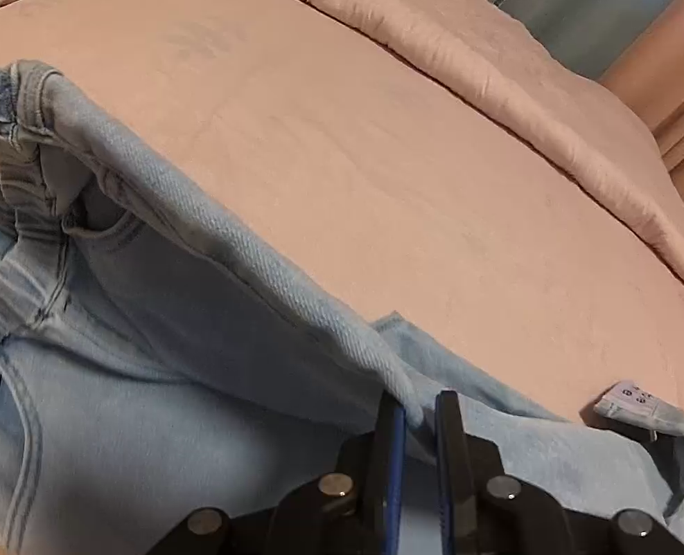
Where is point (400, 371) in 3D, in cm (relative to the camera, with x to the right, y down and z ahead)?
(1.5, 2.4, 10.5)

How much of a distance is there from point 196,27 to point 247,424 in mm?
421

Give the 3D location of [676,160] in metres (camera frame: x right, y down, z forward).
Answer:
(1.203, -0.464, 1.182)

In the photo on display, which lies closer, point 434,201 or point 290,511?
point 290,511

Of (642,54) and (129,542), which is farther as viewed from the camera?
(642,54)

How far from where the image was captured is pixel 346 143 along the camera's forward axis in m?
0.38

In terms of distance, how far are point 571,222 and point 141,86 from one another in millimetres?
529

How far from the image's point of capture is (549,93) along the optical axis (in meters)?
0.72

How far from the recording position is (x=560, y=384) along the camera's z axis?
11.89 inches

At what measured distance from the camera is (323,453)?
0.19 meters

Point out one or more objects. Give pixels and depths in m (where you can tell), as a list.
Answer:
- pink bed (423, 176): 0.399 m
- lifted waistband (7, 114)

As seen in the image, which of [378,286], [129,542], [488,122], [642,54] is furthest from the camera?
[642,54]

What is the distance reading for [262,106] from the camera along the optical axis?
0.36 m

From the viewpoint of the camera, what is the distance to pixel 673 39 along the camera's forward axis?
985mm

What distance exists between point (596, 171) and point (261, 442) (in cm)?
66.9

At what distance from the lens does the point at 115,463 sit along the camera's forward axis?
15.7cm

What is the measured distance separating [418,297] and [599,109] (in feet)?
3.17

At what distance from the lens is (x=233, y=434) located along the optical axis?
184mm
